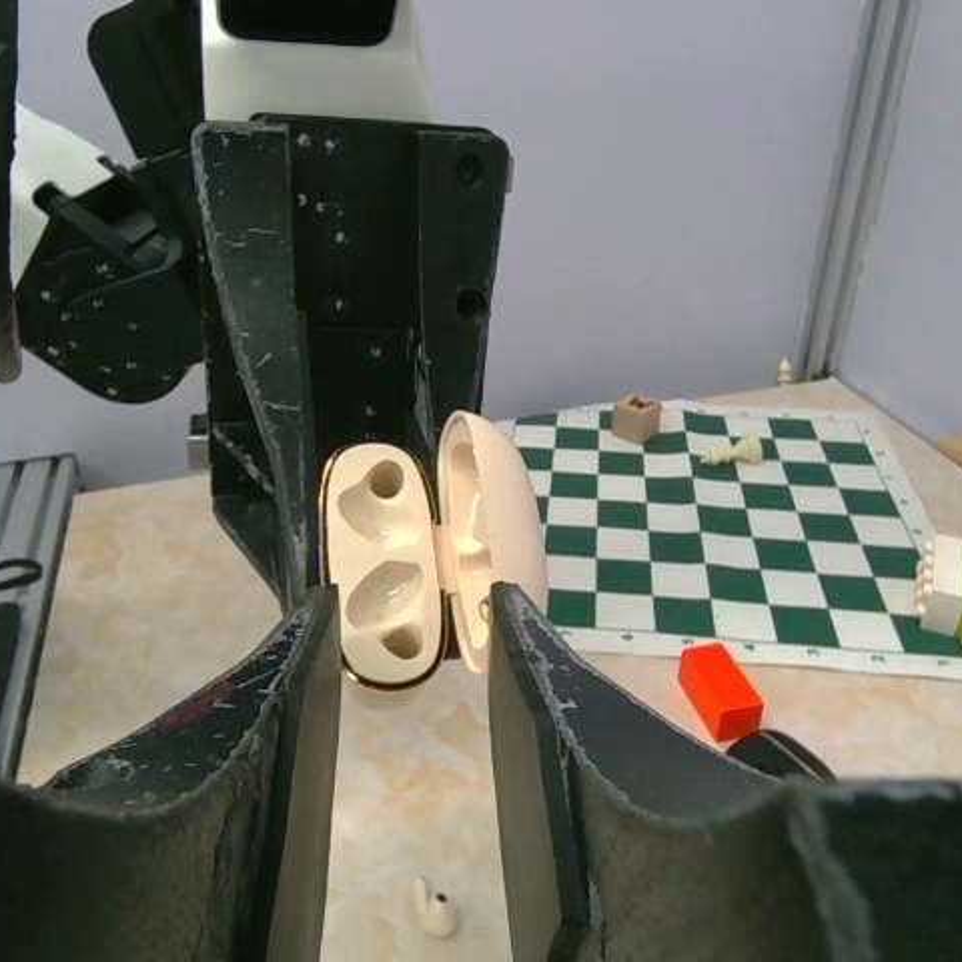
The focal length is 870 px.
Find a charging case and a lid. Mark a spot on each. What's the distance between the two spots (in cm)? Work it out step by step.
Charging case: pixel (413, 562), depth ≈ 16.4 cm
Lid: pixel (486, 492), depth ≈ 16.0 cm
Difference in the image plane ≈ 1.9 cm
Depth difference = 16.4 - 16.0 = 0.4 cm
Straight-line distance = √(difference in the image plane² + depth difference²) = √(1.9² + 0.4²) = 1.9 cm
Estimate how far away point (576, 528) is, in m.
0.643
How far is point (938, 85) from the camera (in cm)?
69.9
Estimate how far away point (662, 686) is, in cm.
50.9
